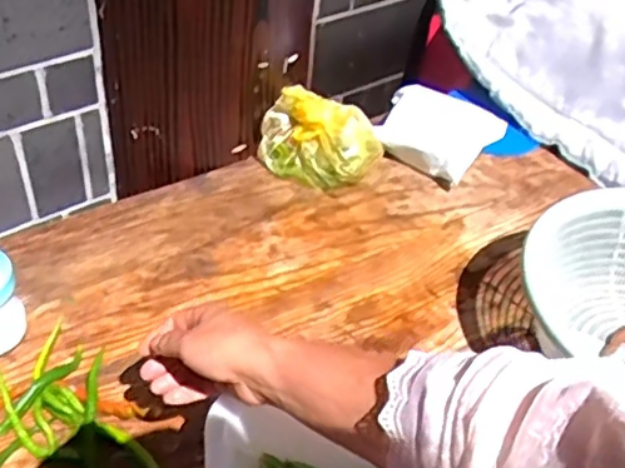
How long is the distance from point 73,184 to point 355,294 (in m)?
0.431

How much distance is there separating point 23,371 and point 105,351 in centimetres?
8.5

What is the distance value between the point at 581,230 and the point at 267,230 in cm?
40.1

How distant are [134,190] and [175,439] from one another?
0.432 m

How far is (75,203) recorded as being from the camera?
3.359 ft

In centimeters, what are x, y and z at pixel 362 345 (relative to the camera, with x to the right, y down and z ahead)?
(5.7, 12.8, 83.2)

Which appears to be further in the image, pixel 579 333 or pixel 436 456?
pixel 579 333

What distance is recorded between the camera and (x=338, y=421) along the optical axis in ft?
1.543

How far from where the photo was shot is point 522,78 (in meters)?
1.223

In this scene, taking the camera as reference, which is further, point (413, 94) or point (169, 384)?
point (413, 94)

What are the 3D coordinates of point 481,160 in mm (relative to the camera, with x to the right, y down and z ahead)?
(260, -113, 1122)

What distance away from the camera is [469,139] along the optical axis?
45.54 inches

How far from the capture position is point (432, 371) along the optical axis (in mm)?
423

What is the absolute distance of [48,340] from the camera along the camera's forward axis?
765mm

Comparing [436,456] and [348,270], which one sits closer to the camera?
[436,456]

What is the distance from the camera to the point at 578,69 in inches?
48.44

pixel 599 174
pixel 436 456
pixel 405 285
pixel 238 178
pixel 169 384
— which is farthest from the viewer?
pixel 599 174

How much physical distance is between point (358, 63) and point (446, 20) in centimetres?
16.8

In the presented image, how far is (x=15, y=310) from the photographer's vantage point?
75.3 centimetres

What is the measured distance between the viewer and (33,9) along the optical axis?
2.666 ft

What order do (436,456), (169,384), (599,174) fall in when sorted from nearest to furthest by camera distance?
(436,456) < (169,384) < (599,174)

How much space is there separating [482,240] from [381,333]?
238 millimetres

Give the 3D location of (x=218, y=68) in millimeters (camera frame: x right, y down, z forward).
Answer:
(-121, -213, 928)
